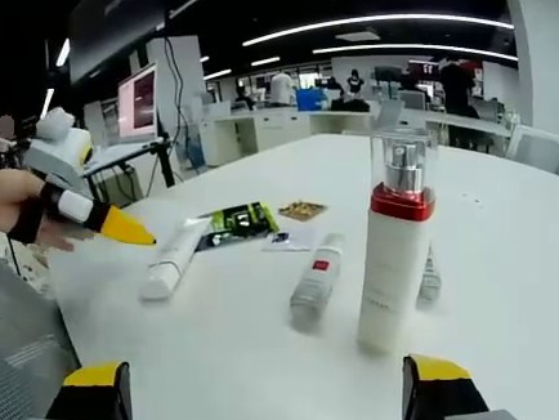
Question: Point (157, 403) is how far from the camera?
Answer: 15.7 cm or so.

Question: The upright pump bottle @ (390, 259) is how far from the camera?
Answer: 15.5 cm or so.

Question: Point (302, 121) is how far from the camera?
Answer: 273.2 cm or so.

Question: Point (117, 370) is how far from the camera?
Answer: 8.1 cm or so.

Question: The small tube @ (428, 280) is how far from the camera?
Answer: 22.2 cm or so.

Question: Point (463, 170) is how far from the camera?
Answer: 61.8 cm or so.

